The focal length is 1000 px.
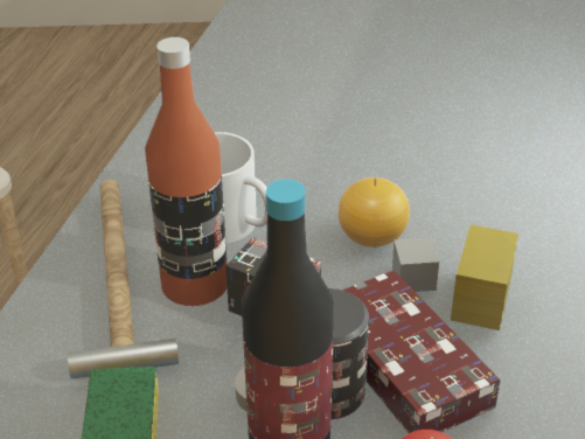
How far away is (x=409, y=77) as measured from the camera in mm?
1467

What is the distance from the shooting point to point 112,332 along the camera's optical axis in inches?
40.40

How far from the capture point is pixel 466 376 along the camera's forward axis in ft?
3.12

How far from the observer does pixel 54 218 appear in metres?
2.51

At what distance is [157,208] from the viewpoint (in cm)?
102.0

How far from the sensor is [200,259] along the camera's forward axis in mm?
1049

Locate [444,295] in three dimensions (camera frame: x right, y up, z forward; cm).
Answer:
(16.5, -8.3, 109.9)

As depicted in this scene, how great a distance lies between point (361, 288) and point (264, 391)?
0.24 m

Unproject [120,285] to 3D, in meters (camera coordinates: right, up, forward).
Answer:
(-0.187, -0.072, 1.078)

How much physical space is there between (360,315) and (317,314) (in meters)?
0.13

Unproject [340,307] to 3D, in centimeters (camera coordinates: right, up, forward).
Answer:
(4.4, -8.2, 92.6)

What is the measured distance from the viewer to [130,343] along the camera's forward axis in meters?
1.01

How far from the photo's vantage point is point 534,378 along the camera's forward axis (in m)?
1.00

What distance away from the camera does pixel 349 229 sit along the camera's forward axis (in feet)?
3.72
